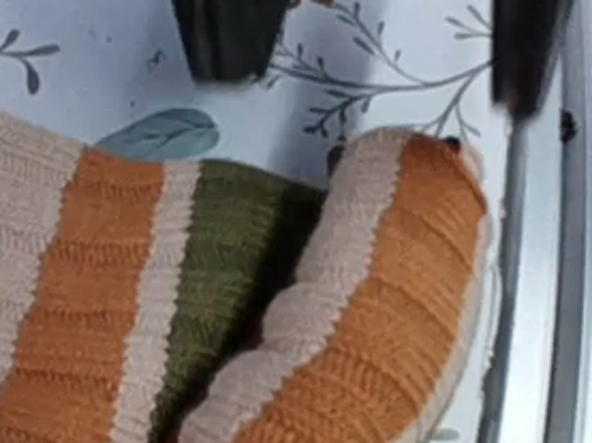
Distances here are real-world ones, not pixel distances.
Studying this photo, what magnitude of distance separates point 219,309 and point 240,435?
0.103 feet

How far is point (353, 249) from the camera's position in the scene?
3.96 inches

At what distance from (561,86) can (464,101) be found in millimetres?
34

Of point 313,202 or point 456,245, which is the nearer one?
point 456,245

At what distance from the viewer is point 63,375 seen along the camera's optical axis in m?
0.101

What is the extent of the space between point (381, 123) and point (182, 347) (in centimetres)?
6.9

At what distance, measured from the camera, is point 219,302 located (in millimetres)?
114

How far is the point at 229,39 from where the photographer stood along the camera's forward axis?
0.357ft

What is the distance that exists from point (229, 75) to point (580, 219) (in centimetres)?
9.1

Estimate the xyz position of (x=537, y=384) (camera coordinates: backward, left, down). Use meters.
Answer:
(-0.135, -0.047, 0.032)

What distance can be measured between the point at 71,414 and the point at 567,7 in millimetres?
87

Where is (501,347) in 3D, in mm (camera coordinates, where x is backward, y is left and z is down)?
(-137, -40, 25)

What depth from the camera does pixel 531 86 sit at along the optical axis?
0.289ft

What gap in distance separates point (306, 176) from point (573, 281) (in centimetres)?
6.2

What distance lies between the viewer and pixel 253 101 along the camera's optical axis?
0.480ft

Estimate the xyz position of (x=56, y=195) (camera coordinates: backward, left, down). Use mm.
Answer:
(-119, 40, -4)

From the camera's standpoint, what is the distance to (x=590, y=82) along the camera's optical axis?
176 mm

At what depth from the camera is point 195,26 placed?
0.104 m

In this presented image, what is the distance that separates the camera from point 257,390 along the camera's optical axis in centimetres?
8.9
